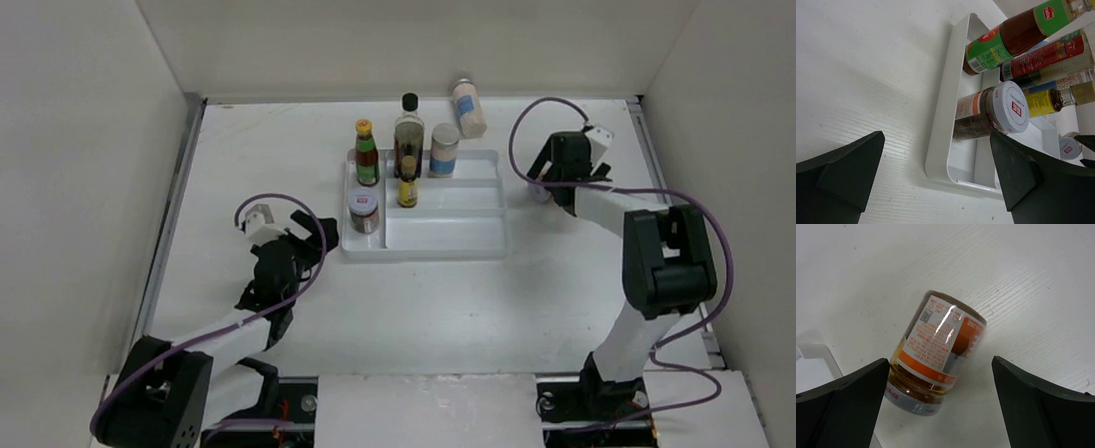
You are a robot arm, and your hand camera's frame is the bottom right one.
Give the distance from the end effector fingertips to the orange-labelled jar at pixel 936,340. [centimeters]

1.9cm

